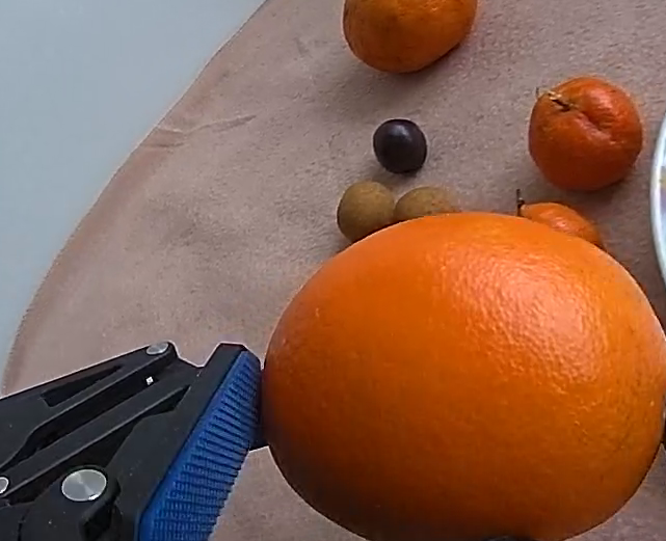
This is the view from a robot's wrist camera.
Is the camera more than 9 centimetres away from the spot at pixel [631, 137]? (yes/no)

Yes

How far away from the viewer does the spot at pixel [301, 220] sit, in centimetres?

30.5 centimetres

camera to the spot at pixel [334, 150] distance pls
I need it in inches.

12.5 inches

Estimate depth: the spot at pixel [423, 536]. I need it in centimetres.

9.6 centimetres

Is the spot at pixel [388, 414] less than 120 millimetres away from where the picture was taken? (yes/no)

Yes

